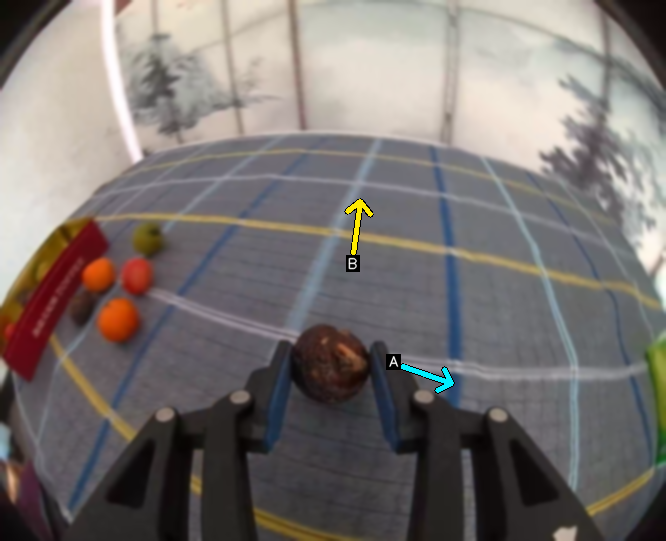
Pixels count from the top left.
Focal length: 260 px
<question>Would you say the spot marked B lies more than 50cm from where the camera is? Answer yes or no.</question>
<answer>no</answer>
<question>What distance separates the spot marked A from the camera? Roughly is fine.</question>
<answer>13cm</answer>
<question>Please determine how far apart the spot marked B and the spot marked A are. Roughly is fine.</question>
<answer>21cm</answer>
